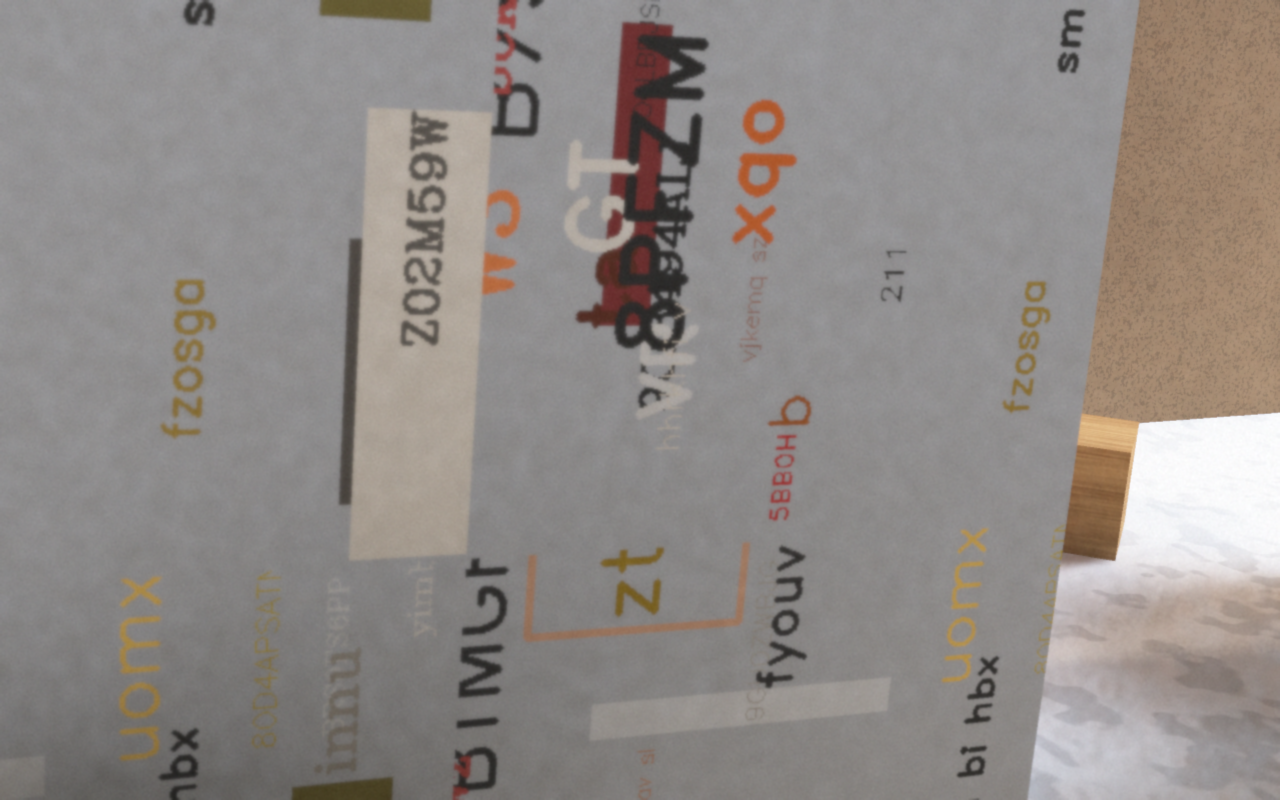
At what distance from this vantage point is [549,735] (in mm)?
184

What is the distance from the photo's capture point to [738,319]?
7.11 inches

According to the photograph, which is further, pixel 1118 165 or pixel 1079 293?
pixel 1118 165

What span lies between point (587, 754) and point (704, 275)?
5.0cm

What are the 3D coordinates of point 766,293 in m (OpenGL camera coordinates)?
(0.012, 0.010, -0.181)

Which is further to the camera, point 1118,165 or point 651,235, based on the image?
point 1118,165

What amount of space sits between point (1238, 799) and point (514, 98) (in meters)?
0.13

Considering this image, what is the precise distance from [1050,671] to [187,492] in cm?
14.7

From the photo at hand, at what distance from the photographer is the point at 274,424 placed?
0.17m

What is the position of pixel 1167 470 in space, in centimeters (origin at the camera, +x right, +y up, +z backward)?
(10.9, -1.5, -38.3)

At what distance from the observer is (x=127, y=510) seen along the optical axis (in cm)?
16.2

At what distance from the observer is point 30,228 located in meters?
0.15

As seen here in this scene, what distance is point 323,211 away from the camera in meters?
0.16

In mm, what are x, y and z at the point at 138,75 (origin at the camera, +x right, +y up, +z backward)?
(-41, 27, -153)

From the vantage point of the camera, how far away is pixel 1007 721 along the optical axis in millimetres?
206

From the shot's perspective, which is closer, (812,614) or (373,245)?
(373,245)

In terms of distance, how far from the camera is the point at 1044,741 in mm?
244

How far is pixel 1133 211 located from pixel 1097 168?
221 millimetres

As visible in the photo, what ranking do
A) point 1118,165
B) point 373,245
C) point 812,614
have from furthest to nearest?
point 1118,165, point 812,614, point 373,245

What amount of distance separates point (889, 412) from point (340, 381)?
5.7 cm

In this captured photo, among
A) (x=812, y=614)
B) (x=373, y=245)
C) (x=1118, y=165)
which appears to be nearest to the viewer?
(x=373, y=245)

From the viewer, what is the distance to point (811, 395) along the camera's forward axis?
18.6cm
